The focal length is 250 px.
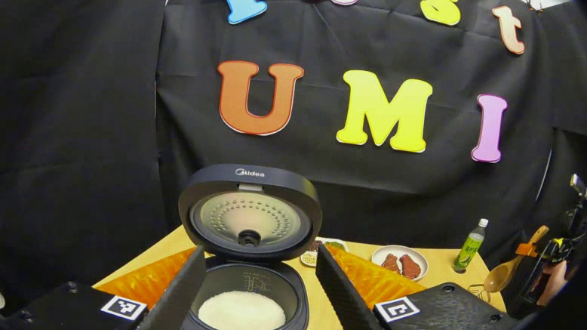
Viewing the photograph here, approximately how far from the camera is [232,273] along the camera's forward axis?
412 millimetres

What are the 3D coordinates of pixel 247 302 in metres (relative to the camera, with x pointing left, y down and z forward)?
(0.085, 0.318, 0.409)

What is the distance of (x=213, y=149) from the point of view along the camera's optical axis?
87.1 centimetres

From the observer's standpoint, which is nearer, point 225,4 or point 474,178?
point 225,4

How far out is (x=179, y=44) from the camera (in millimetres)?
755

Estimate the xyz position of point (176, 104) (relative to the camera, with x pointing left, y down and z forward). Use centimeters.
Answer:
(44.9, -26.0, 82.1)

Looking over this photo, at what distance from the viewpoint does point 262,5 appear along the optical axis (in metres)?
0.717

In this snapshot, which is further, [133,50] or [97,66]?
[133,50]

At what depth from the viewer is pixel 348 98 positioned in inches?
31.22

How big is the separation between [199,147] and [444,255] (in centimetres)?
103.8

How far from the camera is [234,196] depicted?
1.081 ft

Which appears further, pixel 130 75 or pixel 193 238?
pixel 130 75

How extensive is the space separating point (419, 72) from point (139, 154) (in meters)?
1.106

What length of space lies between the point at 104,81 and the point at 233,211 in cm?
70.2

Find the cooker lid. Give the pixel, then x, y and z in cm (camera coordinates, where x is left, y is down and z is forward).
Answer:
(250, 215), at (6.5, 9.1, 36.6)

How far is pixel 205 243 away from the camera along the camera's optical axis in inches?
15.40

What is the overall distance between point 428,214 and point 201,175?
2.951 ft

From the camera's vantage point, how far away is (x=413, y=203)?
85.4cm
